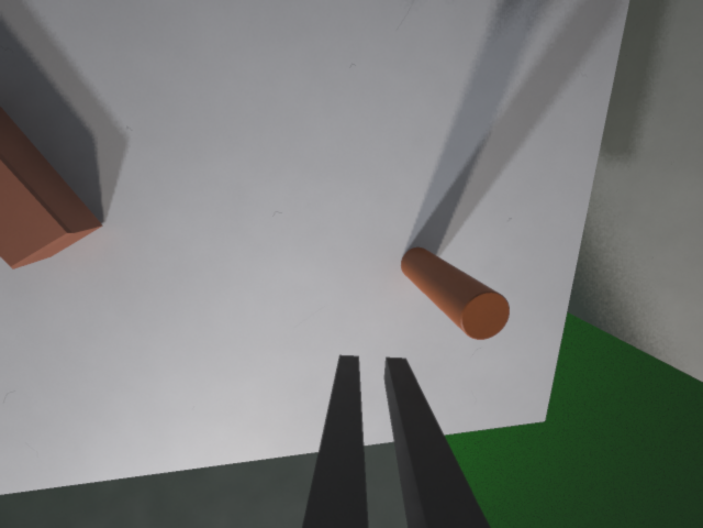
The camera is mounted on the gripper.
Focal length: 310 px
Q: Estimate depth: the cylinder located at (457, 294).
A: 122 millimeters.
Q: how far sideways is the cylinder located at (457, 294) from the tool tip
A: Right by 34 millimeters.
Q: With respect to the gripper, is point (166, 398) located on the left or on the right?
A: Left.
